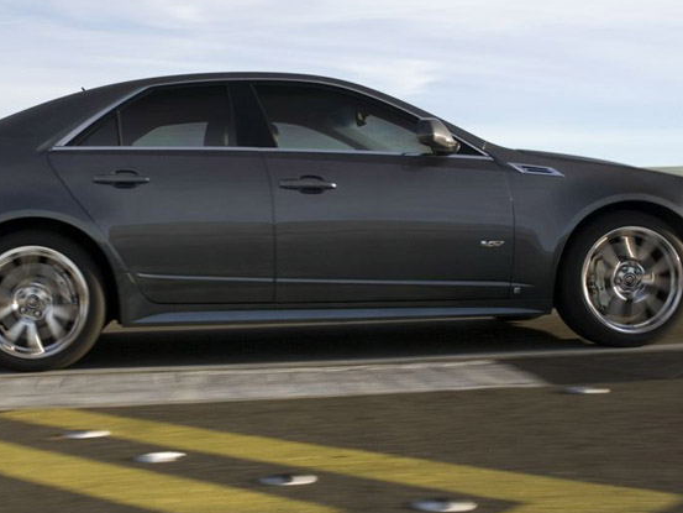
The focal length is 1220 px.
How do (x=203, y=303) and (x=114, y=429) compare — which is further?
(x=203, y=303)

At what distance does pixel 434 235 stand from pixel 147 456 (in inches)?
111

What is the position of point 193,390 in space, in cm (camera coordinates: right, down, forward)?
(-69, 62, 566)

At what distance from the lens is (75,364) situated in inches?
263

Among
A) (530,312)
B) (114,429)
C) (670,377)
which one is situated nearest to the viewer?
(114,429)

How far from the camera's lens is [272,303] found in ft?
21.6

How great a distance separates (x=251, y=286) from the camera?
21.5 ft

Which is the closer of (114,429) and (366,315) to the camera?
(114,429)

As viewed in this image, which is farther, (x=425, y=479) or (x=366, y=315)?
(x=366, y=315)

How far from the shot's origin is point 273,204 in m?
6.53

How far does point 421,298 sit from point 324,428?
212 centimetres

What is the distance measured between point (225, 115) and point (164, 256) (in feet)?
2.88

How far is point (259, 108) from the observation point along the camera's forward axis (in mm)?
6764

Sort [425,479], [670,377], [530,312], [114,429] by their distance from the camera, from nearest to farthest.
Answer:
[425,479]
[114,429]
[670,377]
[530,312]

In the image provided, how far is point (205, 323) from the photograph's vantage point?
642 cm

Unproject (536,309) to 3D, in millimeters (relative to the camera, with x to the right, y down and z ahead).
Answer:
(1075, 293, 6813)

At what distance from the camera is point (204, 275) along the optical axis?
6.48 m

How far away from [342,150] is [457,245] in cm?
82

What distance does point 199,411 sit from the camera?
5134 mm

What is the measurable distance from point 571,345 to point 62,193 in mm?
2965

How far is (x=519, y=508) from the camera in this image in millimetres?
3464

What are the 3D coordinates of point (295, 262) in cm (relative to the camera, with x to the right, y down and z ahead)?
(-25, 3, 655)

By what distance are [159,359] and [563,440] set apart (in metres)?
3.07
